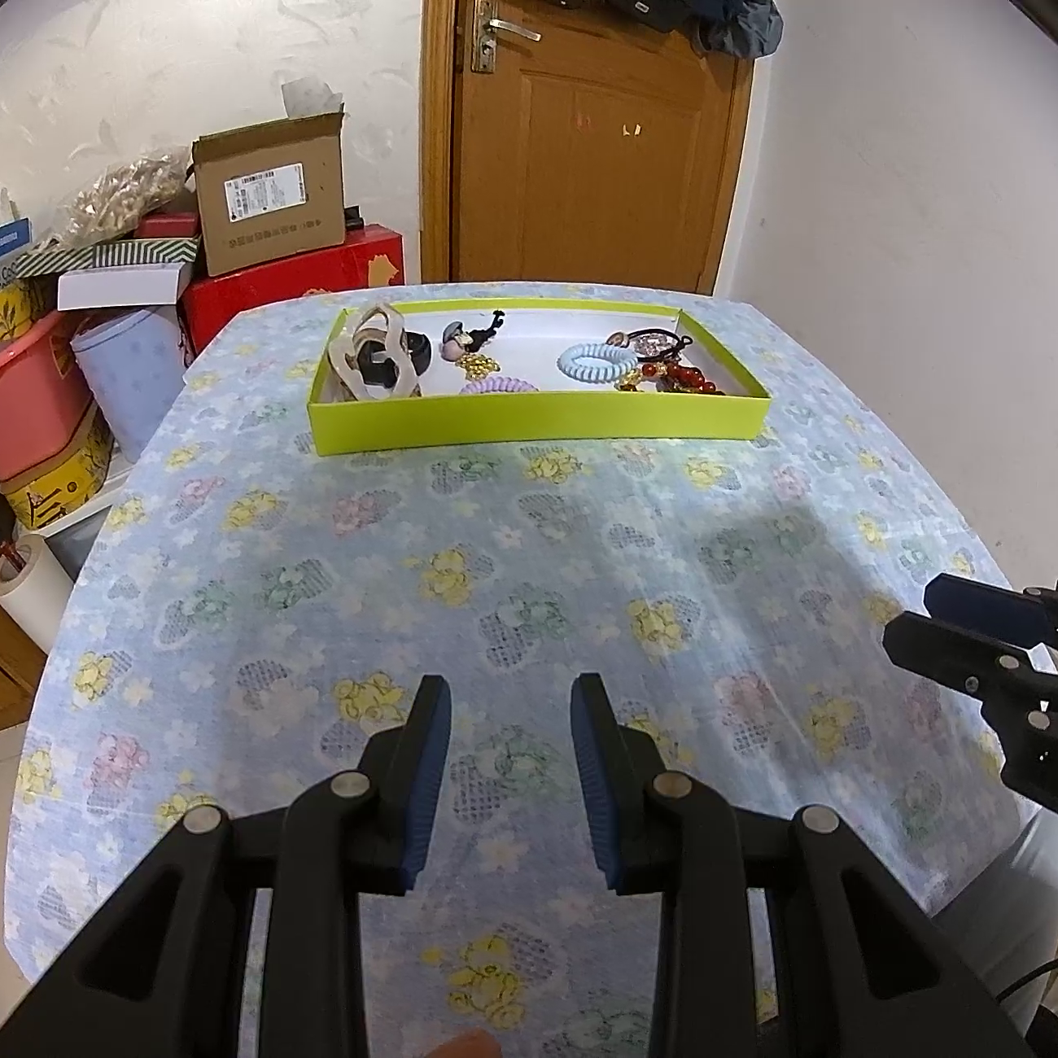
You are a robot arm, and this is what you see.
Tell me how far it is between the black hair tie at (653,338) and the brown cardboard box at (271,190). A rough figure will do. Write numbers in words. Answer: sixty-eight centimetres
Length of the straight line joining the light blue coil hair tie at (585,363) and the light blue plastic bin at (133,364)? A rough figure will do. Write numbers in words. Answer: sixty-eight centimetres
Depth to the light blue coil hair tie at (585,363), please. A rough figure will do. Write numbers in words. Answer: thirty-four centimetres
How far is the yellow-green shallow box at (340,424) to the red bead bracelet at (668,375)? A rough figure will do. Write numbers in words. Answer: twenty-two centimetres
